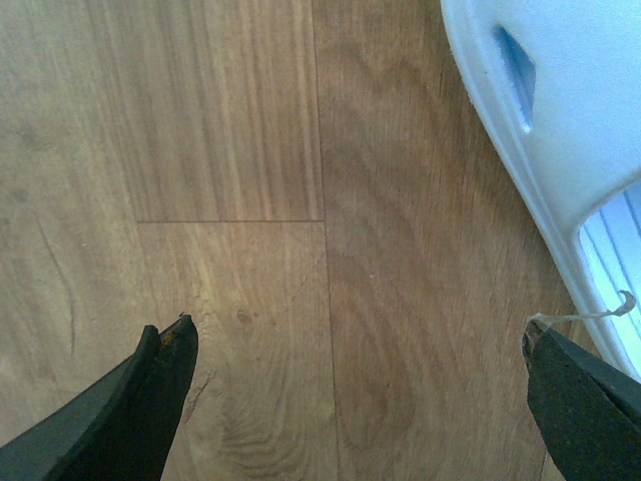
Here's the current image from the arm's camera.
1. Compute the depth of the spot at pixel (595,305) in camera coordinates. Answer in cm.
~14.4 centimeters
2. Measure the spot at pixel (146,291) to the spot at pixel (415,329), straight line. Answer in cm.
~14.8 centimeters
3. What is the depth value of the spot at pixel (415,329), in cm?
~19.1 centimeters
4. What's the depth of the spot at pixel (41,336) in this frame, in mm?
~264 millimeters
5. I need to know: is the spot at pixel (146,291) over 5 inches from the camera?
Yep
